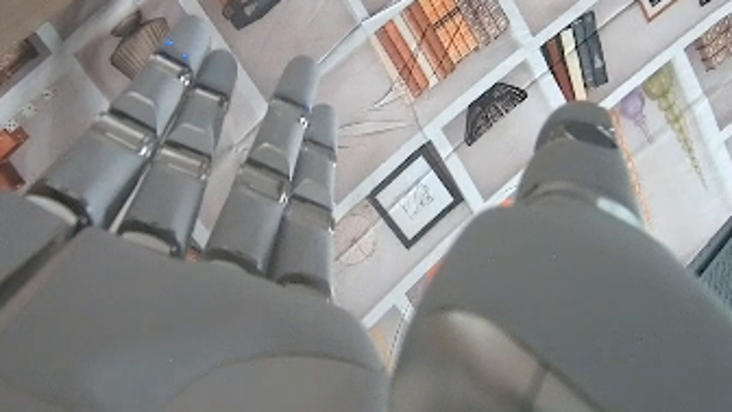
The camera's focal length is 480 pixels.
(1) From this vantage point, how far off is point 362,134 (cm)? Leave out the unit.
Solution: 64.7
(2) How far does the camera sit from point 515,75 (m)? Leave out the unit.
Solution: 0.719
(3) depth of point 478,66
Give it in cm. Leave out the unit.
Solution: 69.4
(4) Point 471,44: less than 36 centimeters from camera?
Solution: no
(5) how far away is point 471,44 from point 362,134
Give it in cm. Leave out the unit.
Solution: 19.4
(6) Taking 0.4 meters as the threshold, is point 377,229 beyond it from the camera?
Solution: yes
